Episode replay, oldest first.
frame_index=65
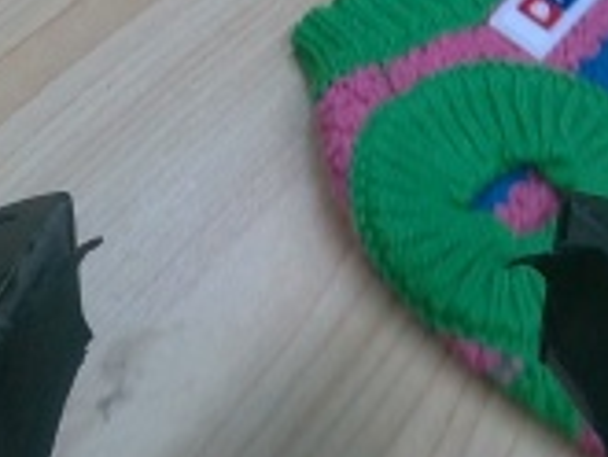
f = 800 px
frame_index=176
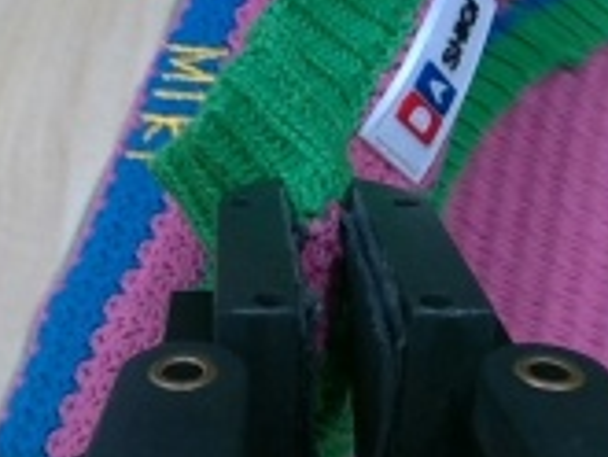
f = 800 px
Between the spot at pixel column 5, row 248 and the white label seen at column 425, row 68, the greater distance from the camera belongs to the spot at pixel column 5, row 248.
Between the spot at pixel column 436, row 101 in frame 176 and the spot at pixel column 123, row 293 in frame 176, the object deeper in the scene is the spot at pixel column 123, row 293 in frame 176.
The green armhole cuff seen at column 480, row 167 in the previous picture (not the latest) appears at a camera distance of 15.9 centimetres.
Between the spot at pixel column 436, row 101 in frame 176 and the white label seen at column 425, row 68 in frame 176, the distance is 0.6 centimetres.
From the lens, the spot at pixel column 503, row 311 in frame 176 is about 16.6 centimetres away.
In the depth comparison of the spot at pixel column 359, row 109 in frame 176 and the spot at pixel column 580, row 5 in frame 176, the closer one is the spot at pixel column 359, row 109 in frame 176.
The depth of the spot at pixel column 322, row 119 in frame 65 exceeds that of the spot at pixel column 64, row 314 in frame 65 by 7.1 centimetres.
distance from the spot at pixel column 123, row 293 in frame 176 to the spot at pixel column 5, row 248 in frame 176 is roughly 5.3 centimetres
